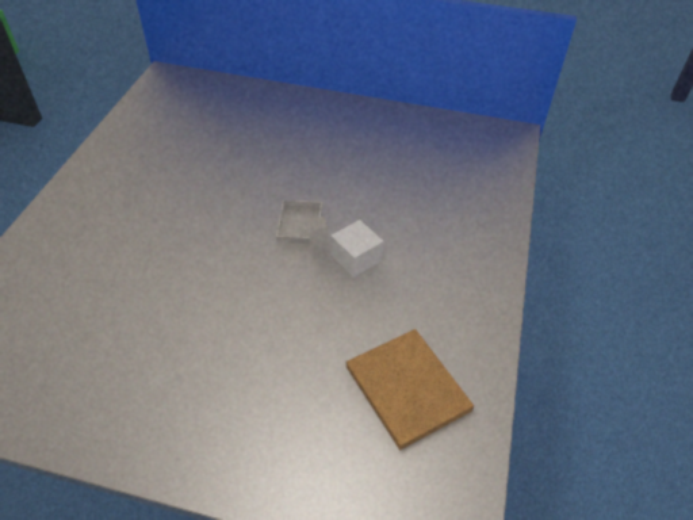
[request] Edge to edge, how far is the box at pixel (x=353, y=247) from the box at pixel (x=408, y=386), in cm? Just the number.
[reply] 18.6
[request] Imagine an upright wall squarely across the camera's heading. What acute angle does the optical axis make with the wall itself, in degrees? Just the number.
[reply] 41
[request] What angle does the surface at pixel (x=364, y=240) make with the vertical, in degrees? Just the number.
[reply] 90
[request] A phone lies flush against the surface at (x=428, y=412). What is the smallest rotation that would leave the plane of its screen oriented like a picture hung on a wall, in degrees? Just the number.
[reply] 90
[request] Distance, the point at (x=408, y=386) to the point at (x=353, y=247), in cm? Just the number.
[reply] 32.3
